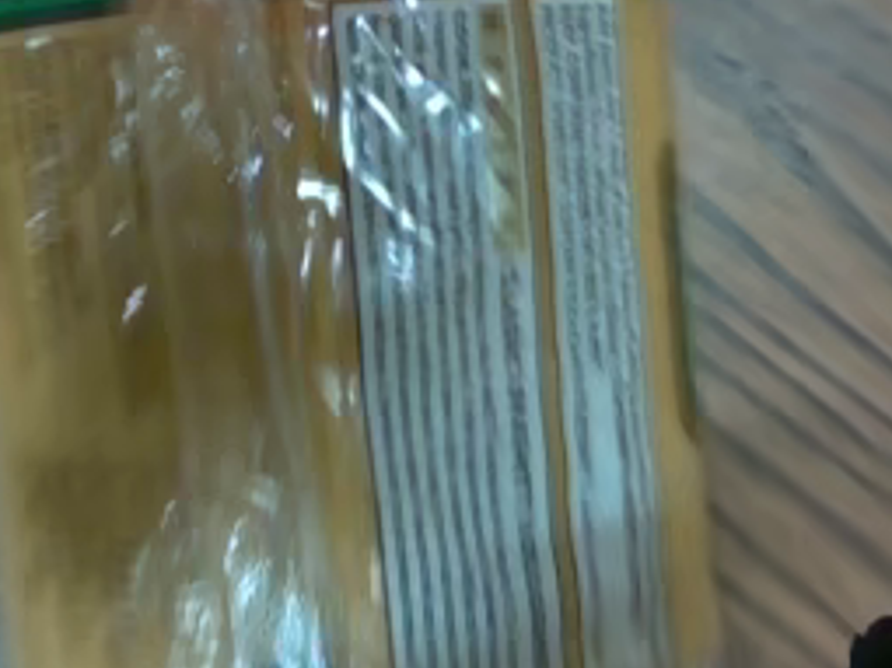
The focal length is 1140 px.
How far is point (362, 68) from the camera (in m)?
0.11
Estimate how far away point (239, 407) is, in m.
0.11
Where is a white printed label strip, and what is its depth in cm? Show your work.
Position in the image: (425, 50)
Opposite edges: (366, 372), (537, 359)
Apparent size = sqrt((537 - 366)**2 + (372 - 359)**2) = 171 px
Real size ~ 1.7 cm
Depth = focal length * real size / apparent size = 1140 * 1.7 / 171 = 11.3 cm
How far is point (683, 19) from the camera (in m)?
0.15
